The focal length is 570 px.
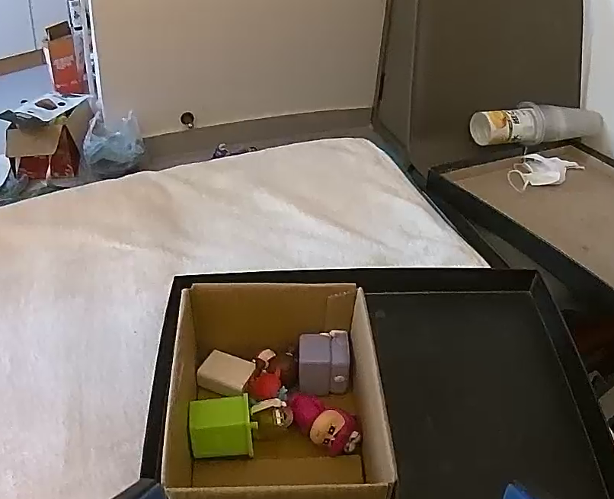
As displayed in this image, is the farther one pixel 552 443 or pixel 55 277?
pixel 55 277

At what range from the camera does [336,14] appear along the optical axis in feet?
5.644

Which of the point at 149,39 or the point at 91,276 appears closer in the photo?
the point at 91,276

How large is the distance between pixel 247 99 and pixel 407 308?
53.48 inches

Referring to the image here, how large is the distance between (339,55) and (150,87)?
616 mm

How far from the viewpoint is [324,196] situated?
768 millimetres

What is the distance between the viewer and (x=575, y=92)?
3.419 ft

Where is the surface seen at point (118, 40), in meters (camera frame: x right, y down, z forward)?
(-0.549, -0.630, 1.532)

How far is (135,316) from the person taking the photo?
592mm

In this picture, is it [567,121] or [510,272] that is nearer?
[510,272]

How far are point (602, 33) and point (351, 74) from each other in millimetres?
1022

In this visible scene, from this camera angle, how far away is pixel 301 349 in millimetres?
489

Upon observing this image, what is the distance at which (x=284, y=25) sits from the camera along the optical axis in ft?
5.555

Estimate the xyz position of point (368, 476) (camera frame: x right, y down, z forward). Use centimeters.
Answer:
(4.8, 17.7, 41.8)

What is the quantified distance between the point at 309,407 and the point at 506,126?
2.255ft

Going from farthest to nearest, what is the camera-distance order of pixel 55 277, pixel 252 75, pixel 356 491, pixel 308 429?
pixel 252 75 → pixel 55 277 → pixel 308 429 → pixel 356 491

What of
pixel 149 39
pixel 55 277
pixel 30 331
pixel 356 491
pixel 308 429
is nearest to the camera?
pixel 356 491

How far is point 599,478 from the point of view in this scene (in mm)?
438

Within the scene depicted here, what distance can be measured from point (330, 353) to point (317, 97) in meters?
1.537

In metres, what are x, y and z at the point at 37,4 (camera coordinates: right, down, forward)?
(-1.273, -1.223, 2.324)

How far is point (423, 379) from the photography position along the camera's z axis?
0.527 m

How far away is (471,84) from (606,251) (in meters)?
0.393

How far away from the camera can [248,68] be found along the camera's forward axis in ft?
5.721
